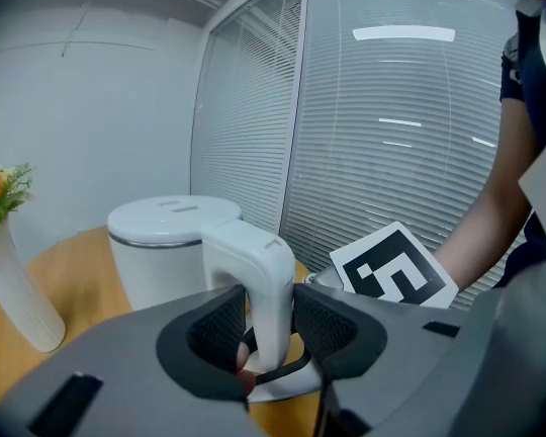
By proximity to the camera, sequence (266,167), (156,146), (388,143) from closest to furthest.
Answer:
(388,143) < (266,167) < (156,146)

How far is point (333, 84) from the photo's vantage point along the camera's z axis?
413 millimetres

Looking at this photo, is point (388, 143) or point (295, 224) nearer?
point (388, 143)

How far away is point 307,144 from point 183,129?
1154mm

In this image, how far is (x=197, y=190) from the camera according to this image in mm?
1175

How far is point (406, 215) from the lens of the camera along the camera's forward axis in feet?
1.215

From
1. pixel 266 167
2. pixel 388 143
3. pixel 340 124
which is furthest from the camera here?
pixel 266 167

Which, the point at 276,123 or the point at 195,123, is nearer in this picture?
the point at 276,123

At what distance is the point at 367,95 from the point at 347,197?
1.136 ft

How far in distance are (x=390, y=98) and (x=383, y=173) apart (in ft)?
0.775

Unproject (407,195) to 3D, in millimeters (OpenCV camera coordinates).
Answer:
(391, -62, 359)

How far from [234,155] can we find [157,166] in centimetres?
80.2

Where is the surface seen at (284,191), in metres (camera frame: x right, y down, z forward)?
(0.049, -0.112, 0.627)

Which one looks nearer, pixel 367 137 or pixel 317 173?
pixel 367 137

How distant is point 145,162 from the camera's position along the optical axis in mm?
987

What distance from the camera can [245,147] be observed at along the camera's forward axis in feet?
2.427

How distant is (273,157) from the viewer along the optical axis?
0.639 metres

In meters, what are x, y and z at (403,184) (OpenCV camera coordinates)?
(0.380, -0.094, 0.361)

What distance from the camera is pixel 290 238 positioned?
0.664 metres

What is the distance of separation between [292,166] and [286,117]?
0.688ft

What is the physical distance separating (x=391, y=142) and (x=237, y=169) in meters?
0.716

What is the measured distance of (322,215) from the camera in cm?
55.7

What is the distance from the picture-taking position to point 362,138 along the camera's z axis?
410 millimetres
